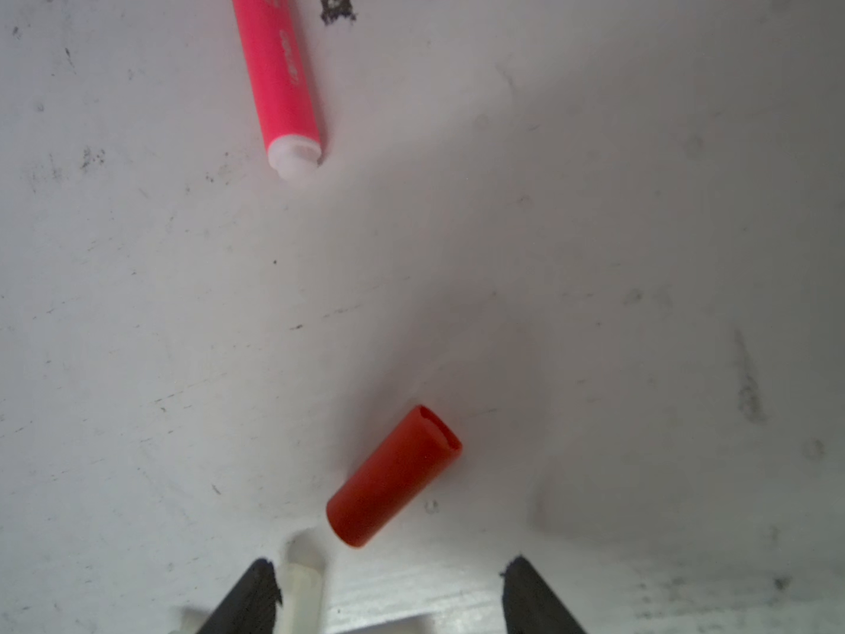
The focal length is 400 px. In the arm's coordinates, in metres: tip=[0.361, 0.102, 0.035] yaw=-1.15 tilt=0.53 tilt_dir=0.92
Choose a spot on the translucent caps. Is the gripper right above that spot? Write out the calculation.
Translucent caps: pixel (297, 615)
Going straight down, the gripper lands at: (408, 533)
Gap right in the image ~ -0.035 m
Gap up in the image ~ -0.027 m
Image right, in the arm's axes = (cos(yaw), sin(yaw)) = (cos(-1.15), sin(-1.15)) = (0.408, -0.913)
Image up, in the arm's axes = (-sin(yaw), cos(yaw)) = (0.913, 0.408)
Move = gap right * image right + gap up * image up = -0.035 * (0.408, -0.913) + (-0.027) * (0.913, 0.408) = (-0.039, 0.021) m
Goal = tip + move = (0.361, 0.102) + (-0.039, 0.021) = (0.322, 0.123) m
Length of the move = sqrt((-0.039)**2 + 0.021**2) = 0.044 m
Lined up (within 0.02 m)? 0.044 >= 0.02, so no
